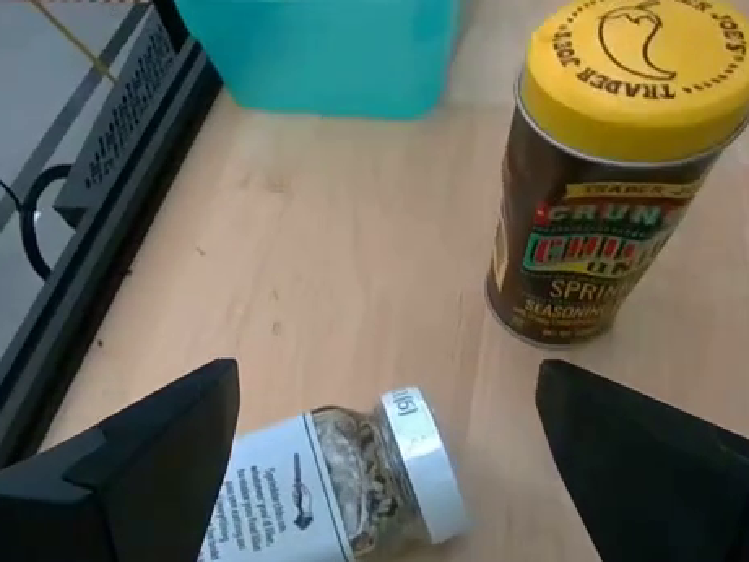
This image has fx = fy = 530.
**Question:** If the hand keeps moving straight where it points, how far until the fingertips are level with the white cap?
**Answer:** The white cap is 1.8 centimetres ahead.

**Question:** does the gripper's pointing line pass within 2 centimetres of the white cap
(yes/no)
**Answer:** no

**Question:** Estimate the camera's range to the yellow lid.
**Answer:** Depth: 10.5 centimetres.

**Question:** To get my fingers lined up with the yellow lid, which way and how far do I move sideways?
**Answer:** Close to 5.0 centimetres to the right.

